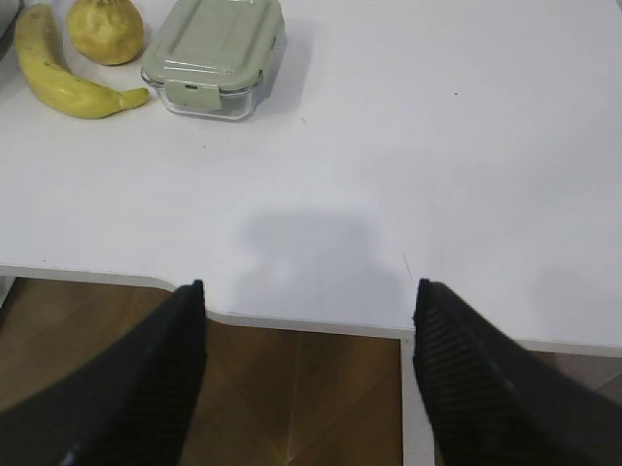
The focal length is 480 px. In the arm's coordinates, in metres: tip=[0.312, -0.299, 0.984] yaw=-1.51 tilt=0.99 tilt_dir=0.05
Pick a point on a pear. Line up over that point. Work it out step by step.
Pear: pixel (105, 29)
Where the gripper would land: (298, 434)
Offset right in the picture: about -0.176 m
Offset up in the picture: about 0.341 m
Picture right, in the arm's axes = (cos(yaw), sin(yaw)) = (cos(-1.51), sin(-1.51)) = (0.061, -0.998)
Picture up, in the arm's axes = (-sin(yaw), cos(yaw)) = (0.998, 0.061)
Move = offset right * picture right + offset up * picture up = -0.176 * (0.061, -0.998) + 0.341 * (0.998, 0.061) = (0.330, 0.196) m
Target = tip + move = (0.312, -0.299) + (0.330, 0.196) = (0.642, -0.103) m
Distance to move = sqrt(0.330^2 + 0.196^2) = 0.384 m
Lined up to begin with (within 0.02 m)? 0.384 >= 0.02, so no
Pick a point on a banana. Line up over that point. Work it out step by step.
Banana: pixel (63, 73)
Where the gripper would land: (298, 434)
Offset right in the picture: about -0.205 m
Offset up in the picture: about 0.293 m
Picture right, in the arm's axes = (cos(yaw), sin(yaw)) = (cos(-1.51), sin(-1.51)) = (0.061, -0.998)
Picture up, in the arm's axes = (-sin(yaw), cos(yaw)) = (0.998, 0.061)
Move = offset right * picture right + offset up * picture up = -0.205 * (0.061, -0.998) + 0.293 * (0.998, 0.061) = (0.280, 0.222) m
Target = tip + move = (0.312, -0.299) + (0.280, 0.222) = (0.592, -0.077) m
Distance to move = sqrt(0.280^2 + 0.222^2) = 0.357 m
Lined up to begin with (within 0.02 m)? 0.357 >= 0.02, so no
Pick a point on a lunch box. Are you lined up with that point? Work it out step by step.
Lunch box: pixel (215, 53)
Where the gripper would land: (298, 434)
Offset right in the picture: about -0.069 m
Offset up in the picture: about 0.288 m
Picture right, in the arm's axes = (cos(yaw), sin(yaw)) = (cos(-1.51), sin(-1.51)) = (0.061, -0.998)
Picture up, in the arm's axes = (-sin(yaw), cos(yaw)) = (0.998, 0.061)
Move = offset right * picture right + offset up * picture up = -0.069 * (0.061, -0.998) + 0.288 * (0.998, 0.061) = (0.283, 0.086) m
Target = tip + move = (0.312, -0.299) + (0.283, 0.086) = (0.595, -0.213) m
Distance to move = sqrt(0.283^2 + 0.086^2) = 0.296 m
Lined up (within 0.02 m)? 0.296 >= 0.02, so no
